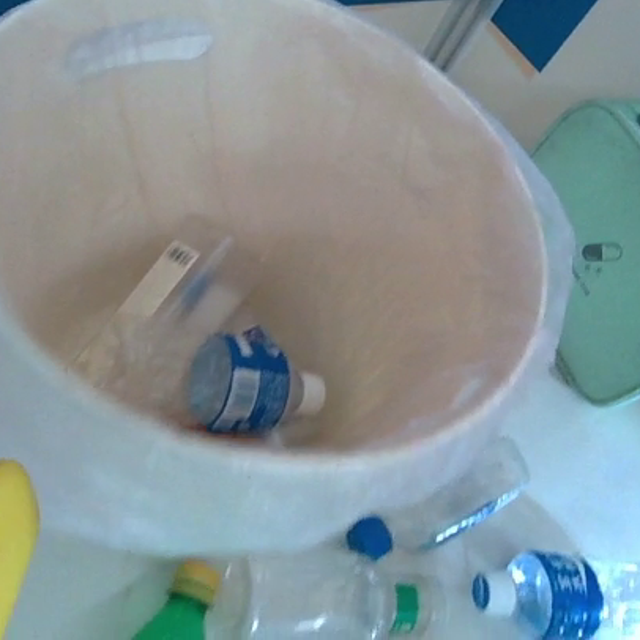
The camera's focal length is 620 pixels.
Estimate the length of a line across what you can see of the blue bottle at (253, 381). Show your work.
Actual span ≈ 9.7 cm
Edge pixels: (186, 381), (322, 381)
Span in pixels = 322 − 186 = 136 px
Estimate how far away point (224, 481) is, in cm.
19.0
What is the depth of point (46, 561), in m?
0.404
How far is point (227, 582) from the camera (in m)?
0.399
